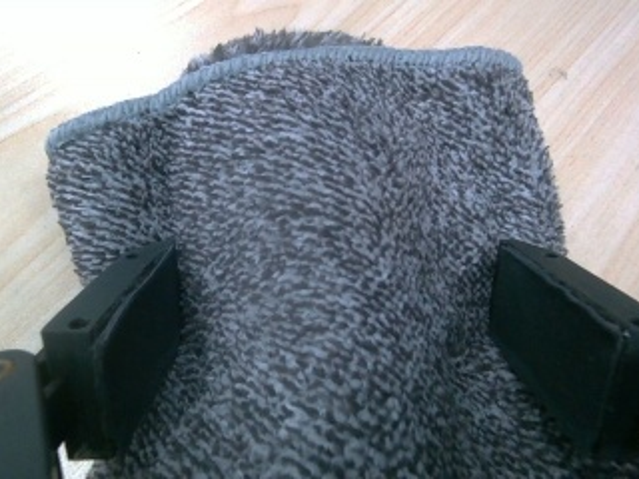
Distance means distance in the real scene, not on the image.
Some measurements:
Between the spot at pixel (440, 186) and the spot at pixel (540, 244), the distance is 25 millimeters.
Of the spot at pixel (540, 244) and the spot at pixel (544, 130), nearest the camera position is the spot at pixel (540, 244).
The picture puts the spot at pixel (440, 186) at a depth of 94 millimeters.
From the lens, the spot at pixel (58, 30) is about 144 millimeters away.
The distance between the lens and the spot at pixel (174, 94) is 93 millimeters.
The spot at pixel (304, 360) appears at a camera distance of 66 millimeters.
